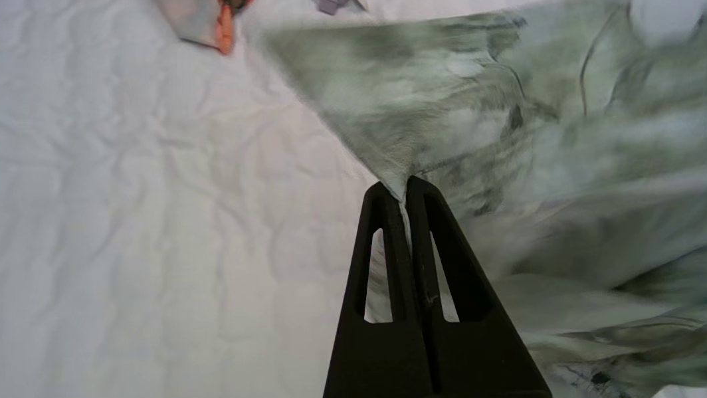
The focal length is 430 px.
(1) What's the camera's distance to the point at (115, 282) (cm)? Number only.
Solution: 52
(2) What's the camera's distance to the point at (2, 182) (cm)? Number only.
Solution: 56
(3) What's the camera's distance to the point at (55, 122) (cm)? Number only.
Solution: 60
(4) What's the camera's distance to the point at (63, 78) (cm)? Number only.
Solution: 63
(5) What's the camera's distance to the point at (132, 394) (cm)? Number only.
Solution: 47
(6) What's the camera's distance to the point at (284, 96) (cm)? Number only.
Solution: 64
